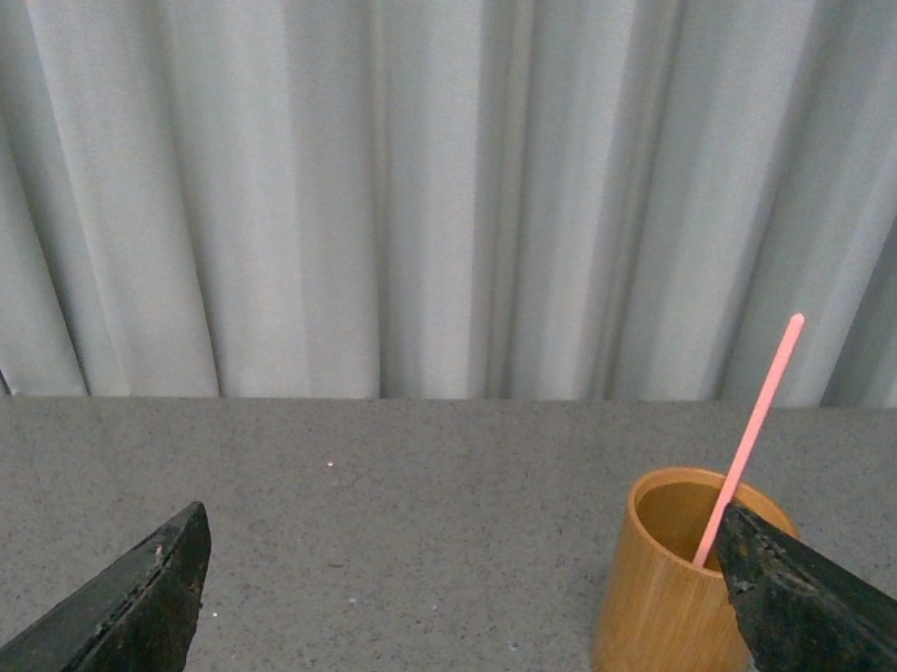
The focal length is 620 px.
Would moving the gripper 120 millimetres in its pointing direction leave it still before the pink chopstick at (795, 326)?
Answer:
Yes.
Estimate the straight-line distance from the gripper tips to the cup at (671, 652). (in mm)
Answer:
281 millimetres.
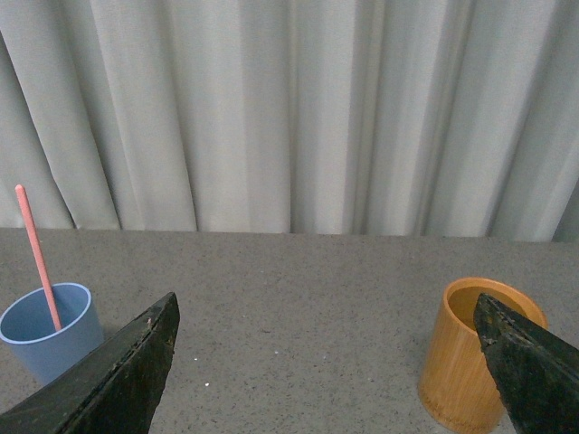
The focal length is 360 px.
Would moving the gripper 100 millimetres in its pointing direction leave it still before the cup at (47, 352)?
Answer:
Yes.
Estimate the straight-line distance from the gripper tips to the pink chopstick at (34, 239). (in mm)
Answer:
330 millimetres.
